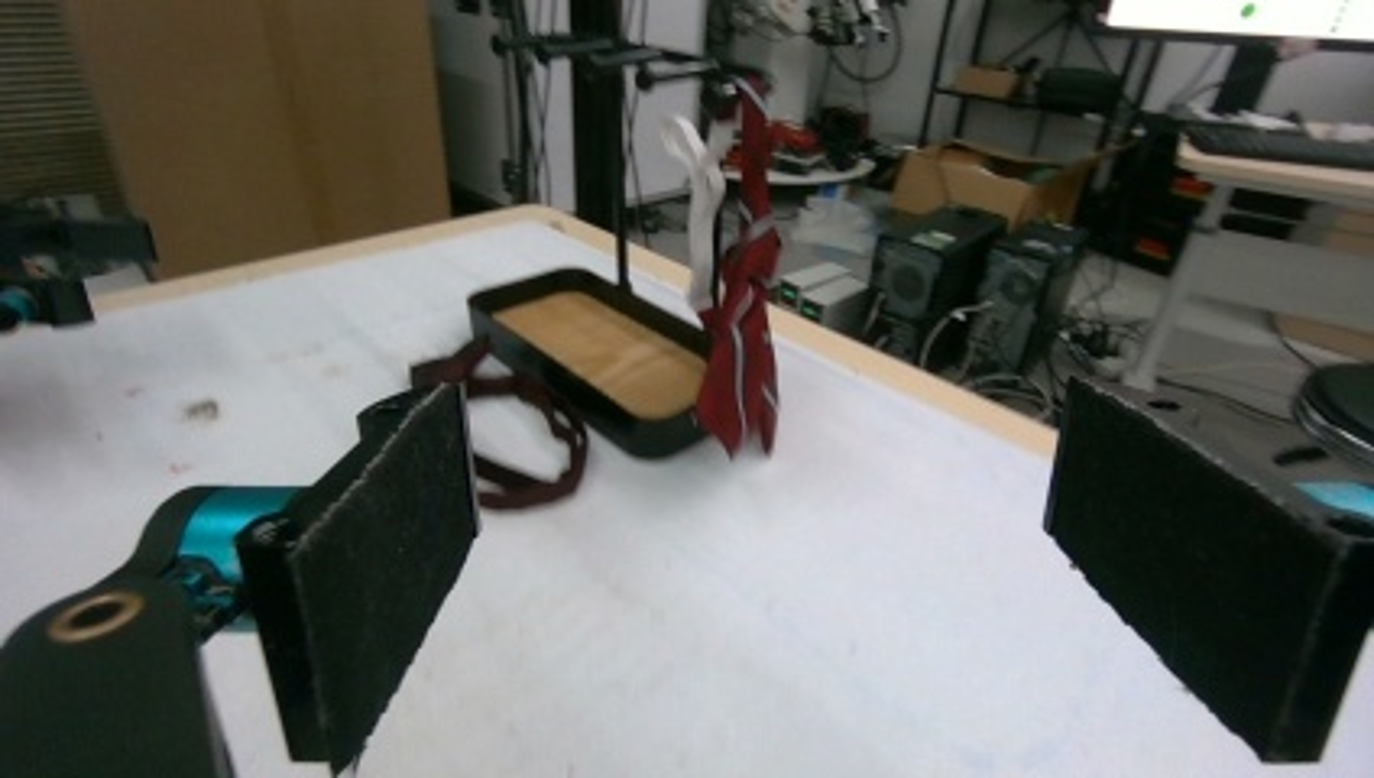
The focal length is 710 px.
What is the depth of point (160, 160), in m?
1.59
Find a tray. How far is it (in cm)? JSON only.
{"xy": [617, 354], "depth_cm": 46.1}
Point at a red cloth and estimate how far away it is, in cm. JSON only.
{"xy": [737, 400], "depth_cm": 34.8}
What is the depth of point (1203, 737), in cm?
25.7
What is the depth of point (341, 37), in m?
1.71
